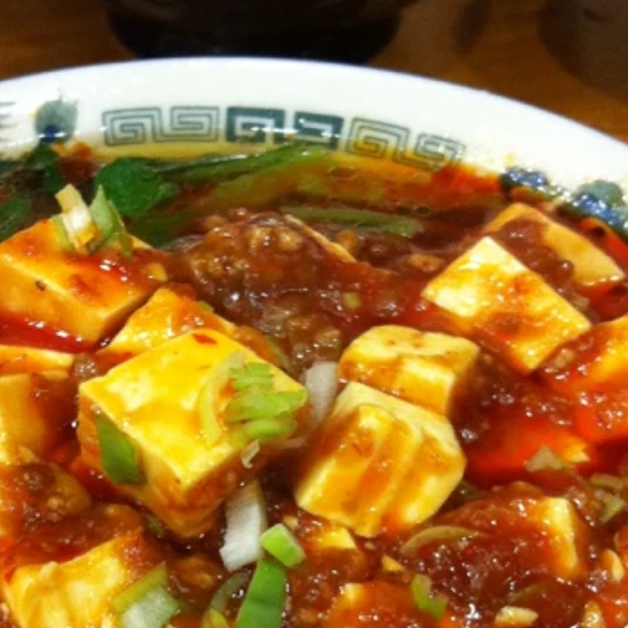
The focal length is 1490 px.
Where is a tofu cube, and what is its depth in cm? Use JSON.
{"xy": [175, 426], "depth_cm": 25.3}
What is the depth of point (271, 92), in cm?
34.8
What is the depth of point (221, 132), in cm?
35.0
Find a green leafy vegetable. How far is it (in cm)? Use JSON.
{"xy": [244, 163], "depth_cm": 34.6}
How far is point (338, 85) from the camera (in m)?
0.345
